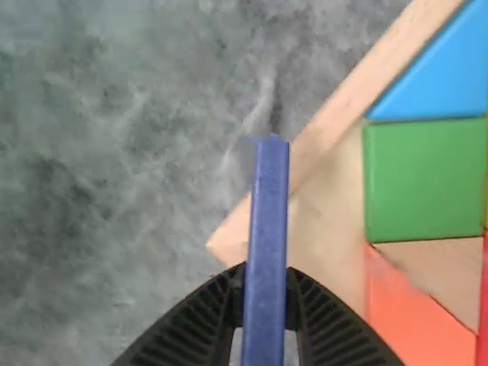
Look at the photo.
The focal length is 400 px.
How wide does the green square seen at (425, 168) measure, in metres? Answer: Best guess: 0.036 m.
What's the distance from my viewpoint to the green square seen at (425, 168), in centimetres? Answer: Maybe 12.4 cm.
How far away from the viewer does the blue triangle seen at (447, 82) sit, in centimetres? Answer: I'd estimate 11.8 cm.
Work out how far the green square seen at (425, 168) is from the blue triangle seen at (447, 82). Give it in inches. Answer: 1.0 in
